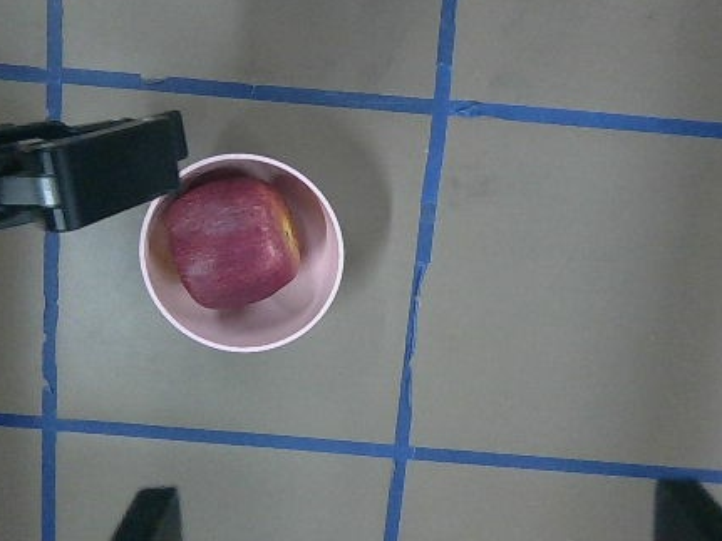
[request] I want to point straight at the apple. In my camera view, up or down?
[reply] Move the hand up.
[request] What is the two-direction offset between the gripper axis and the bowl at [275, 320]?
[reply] Move 6 cm left and 4 cm down.
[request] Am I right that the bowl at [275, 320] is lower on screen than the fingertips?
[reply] No.
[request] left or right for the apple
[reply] Confirmed: left.
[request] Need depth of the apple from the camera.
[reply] 45 cm, roughly.
